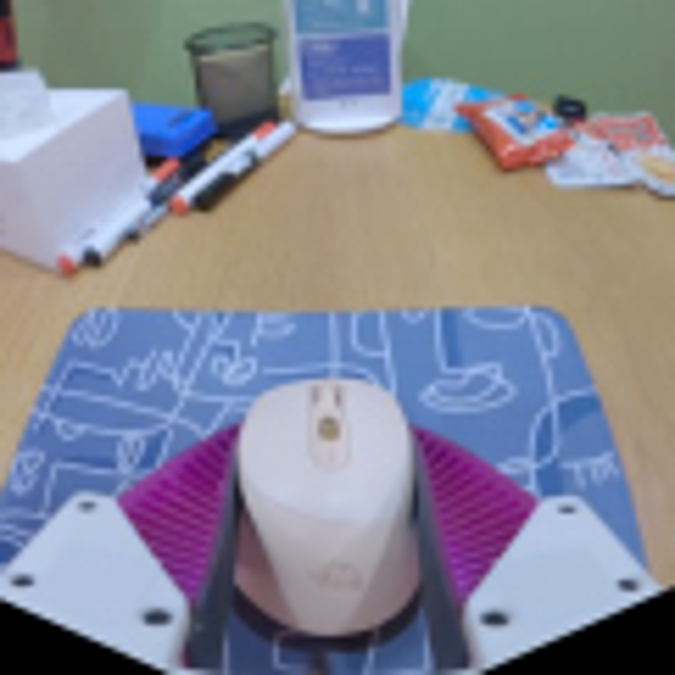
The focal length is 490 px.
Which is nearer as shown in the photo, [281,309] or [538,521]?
[538,521]

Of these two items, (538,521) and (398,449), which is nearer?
(538,521)

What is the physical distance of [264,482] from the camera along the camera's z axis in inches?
5.00

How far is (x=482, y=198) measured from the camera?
0.364 m

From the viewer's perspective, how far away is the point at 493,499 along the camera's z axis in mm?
115

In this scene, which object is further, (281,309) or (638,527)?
(281,309)

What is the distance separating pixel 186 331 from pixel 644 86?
1457 mm

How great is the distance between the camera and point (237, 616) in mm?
168

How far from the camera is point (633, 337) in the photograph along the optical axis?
26.3 centimetres

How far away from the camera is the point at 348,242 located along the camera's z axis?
0.330 meters

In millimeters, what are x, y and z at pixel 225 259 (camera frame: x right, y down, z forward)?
(-75, -51, 320)

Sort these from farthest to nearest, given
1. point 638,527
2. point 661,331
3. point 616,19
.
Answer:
point 616,19, point 661,331, point 638,527

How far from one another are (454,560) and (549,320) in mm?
211

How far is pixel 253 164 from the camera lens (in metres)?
0.392

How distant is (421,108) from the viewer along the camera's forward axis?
18.68 inches

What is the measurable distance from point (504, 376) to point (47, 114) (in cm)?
34.1

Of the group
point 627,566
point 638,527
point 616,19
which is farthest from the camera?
point 616,19

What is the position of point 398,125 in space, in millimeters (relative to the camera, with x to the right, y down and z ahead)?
(63, -211, 456)

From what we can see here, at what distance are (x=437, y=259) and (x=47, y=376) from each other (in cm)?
25.5

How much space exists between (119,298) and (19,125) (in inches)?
5.85

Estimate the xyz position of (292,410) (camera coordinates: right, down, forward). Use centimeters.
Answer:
(-1.3, 2.2, 14.6)

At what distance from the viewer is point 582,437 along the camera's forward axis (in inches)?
8.59

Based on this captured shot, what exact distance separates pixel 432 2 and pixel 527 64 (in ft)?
1.017
